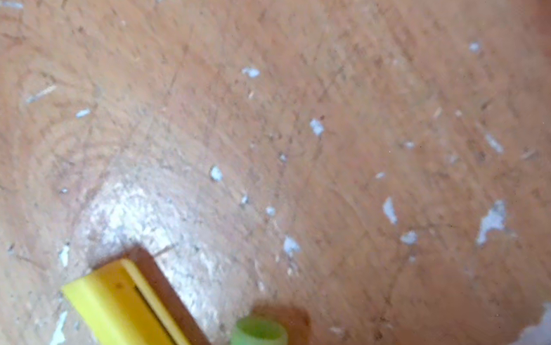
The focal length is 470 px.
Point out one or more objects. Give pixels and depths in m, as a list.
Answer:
- yellow cap (140, 341): 0.097 m

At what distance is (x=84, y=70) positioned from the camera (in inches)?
3.93

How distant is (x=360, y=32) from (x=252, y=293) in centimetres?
5.4

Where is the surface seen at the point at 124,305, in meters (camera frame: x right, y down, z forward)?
(-0.032, 0.026, 0.097)

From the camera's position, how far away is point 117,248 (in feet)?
0.340

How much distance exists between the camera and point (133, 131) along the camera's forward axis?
100mm

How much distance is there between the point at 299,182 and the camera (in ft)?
0.318

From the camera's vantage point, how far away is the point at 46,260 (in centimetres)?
10.6

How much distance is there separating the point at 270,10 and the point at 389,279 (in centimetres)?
5.5

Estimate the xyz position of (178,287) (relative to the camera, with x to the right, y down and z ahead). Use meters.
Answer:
(-0.022, 0.024, 0.103)

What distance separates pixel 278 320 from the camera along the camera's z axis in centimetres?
10.1

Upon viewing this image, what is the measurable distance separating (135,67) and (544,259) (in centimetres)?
8.7

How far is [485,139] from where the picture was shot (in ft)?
0.301

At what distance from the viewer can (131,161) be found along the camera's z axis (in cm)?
10.1

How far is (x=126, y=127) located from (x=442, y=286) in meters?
0.071
